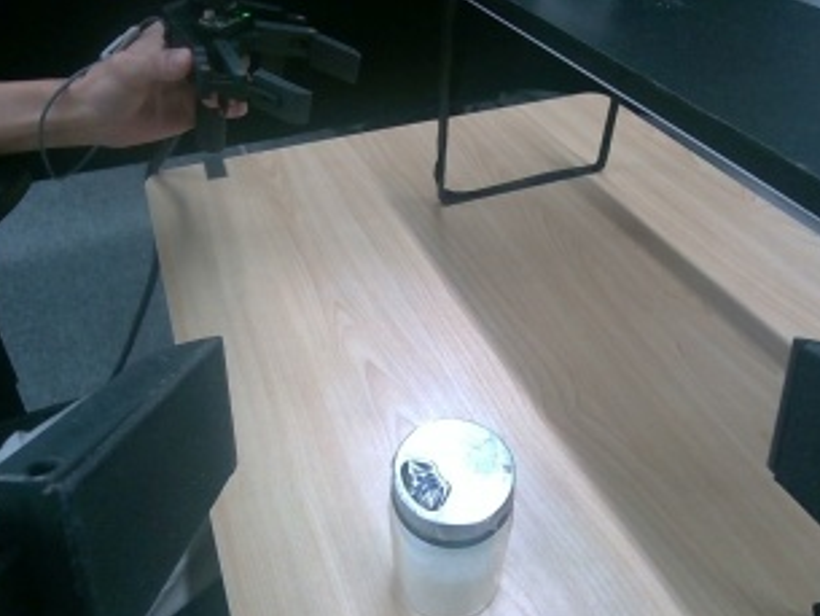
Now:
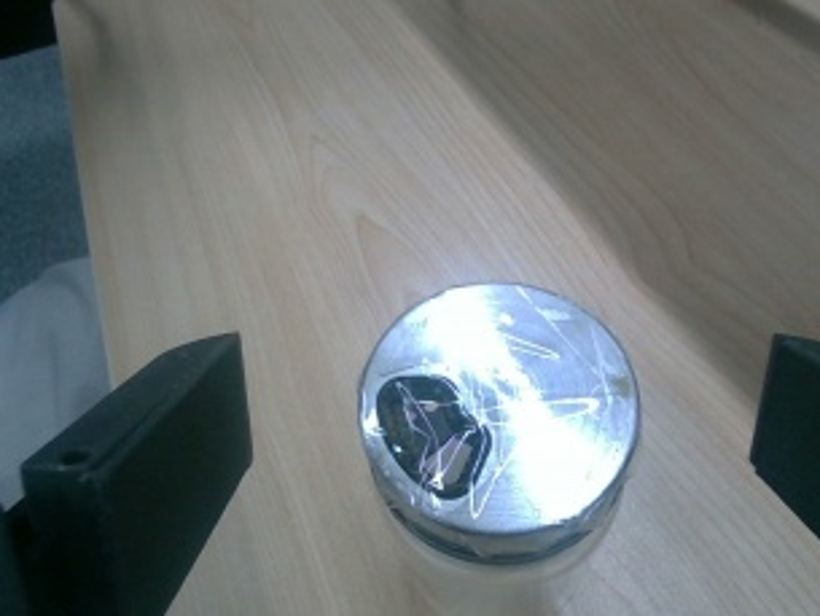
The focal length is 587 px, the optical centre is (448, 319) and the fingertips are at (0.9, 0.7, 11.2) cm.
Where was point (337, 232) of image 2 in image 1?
[352, 372]
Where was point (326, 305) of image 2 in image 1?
[344, 421]
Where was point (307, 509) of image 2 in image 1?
[331, 549]
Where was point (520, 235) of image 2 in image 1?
[471, 382]
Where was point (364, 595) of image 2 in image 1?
[366, 602]
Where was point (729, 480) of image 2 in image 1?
[588, 542]
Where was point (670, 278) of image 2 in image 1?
[564, 417]
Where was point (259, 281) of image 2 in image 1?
[300, 401]
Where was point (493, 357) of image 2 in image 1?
[452, 453]
